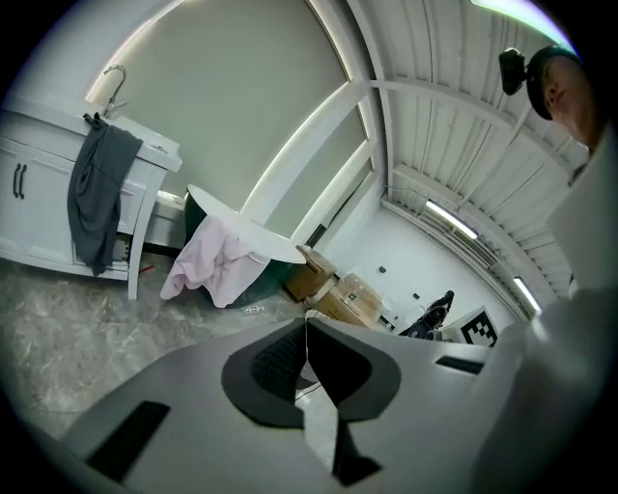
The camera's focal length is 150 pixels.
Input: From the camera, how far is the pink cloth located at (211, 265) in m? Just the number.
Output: 0.52
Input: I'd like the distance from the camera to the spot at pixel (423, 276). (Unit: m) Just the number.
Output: 3.06
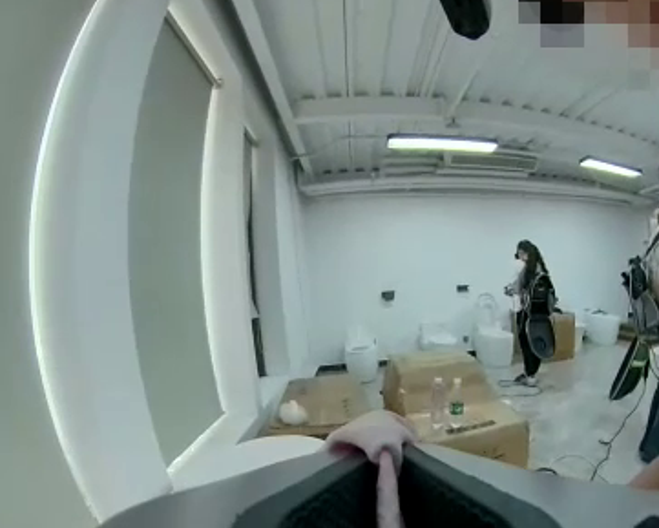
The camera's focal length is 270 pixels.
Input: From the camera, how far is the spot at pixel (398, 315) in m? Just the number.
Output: 3.68
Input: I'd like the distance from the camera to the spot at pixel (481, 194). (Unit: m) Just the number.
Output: 3.70
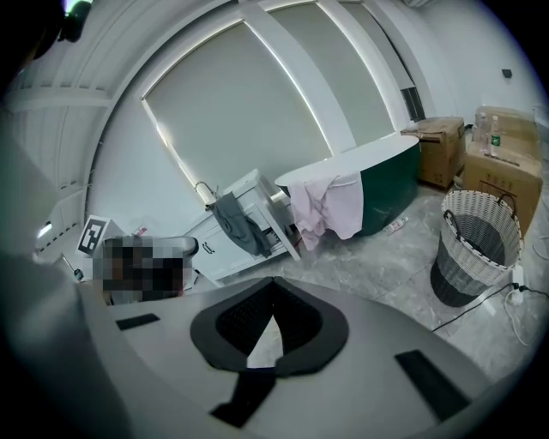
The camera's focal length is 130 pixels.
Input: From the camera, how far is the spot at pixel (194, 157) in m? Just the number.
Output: 1.24
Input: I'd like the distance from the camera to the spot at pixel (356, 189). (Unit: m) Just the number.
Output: 0.57
